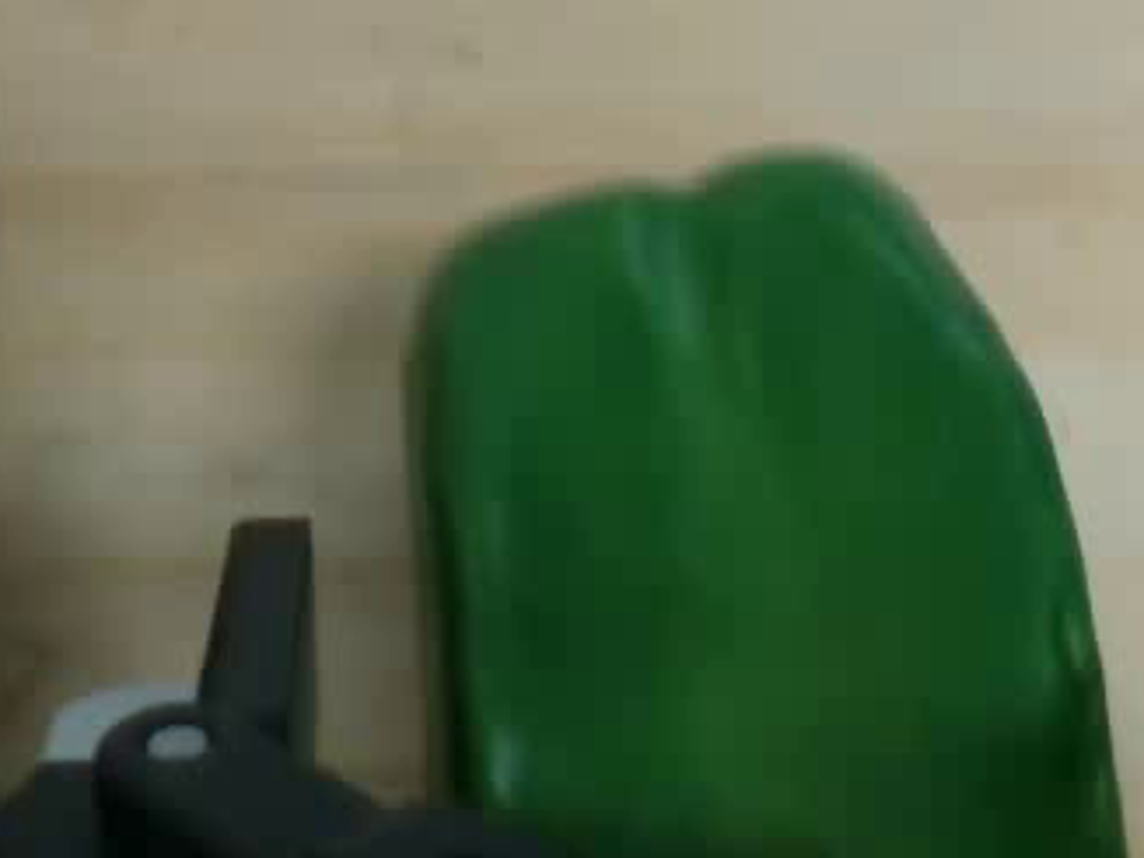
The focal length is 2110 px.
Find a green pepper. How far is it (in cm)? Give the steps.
Location: (750, 551)
Opposite edges: (426, 580), (1066, 510)
Apparent size = √((1066 - 426)² + (580 - 510)²) = 644 px
True size ≈ 5.8 cm
Distance from the camera = focal length × true size / apparent size = 2110 × 5.8 / 644 = 19.0 cm
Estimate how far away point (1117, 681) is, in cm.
24.3
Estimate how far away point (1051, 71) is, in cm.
26.4
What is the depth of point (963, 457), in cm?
19.2
